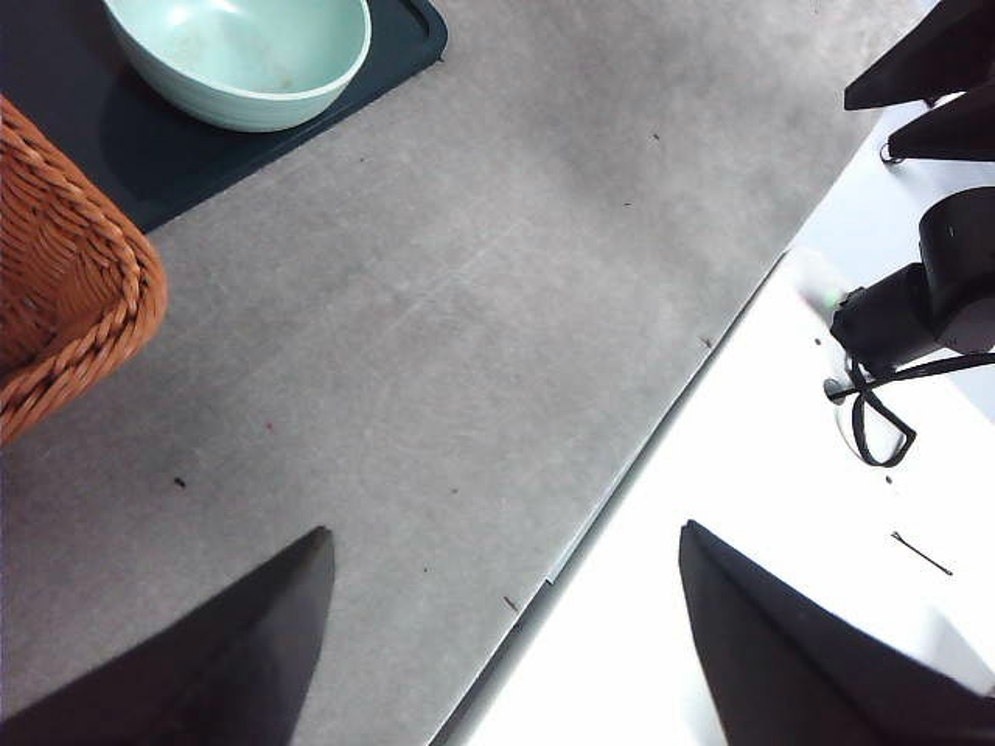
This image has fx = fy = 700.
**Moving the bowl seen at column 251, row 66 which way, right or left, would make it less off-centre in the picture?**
right

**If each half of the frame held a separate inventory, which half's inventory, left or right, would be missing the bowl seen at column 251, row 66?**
right

